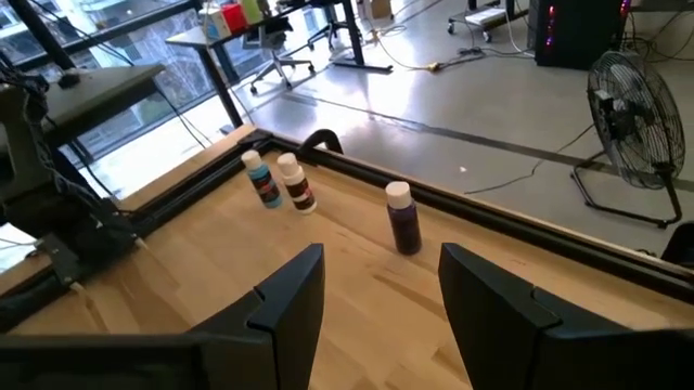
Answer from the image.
Input: To crop the white bottle at x=295, y=180 out of this picture while leaving the purple bottle at x=401, y=205 in, which edge, right or left, should the crop come from?
Output: Left.
Input: To place a cup beside the white bottle at x=295, y=180 on the side away from the purple bottle at x=401, y=205, should it go left or right of the white bottle at x=295, y=180 in the image?
Output: Left.
